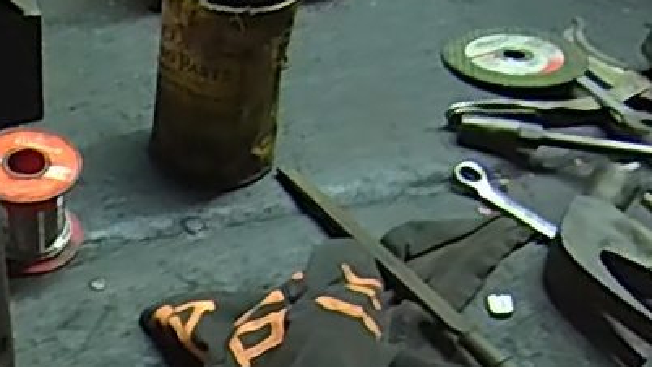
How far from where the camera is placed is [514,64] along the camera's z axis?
2.307 feet

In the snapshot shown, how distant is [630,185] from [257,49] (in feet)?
0.746

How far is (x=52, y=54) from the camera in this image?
2.039 feet

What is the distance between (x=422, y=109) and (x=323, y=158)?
0.334ft

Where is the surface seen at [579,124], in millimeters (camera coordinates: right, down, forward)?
(176, -40, 674)

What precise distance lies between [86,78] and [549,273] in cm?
32.2

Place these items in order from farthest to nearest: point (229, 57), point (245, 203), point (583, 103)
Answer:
point (583, 103) > point (245, 203) > point (229, 57)

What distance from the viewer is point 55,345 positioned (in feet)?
1.375

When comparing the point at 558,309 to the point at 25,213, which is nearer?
the point at 25,213

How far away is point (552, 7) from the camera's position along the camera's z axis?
834mm

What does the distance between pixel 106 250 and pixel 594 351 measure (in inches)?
10.17

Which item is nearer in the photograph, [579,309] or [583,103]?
[579,309]

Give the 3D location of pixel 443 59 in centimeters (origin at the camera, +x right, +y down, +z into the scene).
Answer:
(8.6, -9.2, 71.0)

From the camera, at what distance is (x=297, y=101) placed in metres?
0.627

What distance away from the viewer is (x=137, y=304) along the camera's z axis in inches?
17.63

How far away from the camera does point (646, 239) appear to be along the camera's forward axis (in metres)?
0.517

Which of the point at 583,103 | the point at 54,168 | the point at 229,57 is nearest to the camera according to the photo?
the point at 54,168

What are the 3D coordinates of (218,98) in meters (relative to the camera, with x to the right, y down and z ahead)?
(-0.059, -0.046, 0.494)

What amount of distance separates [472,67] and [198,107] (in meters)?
0.269

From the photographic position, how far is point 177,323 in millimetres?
411

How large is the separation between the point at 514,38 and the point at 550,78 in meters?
0.061

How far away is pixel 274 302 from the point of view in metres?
0.396

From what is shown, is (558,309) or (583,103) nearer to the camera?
(558,309)
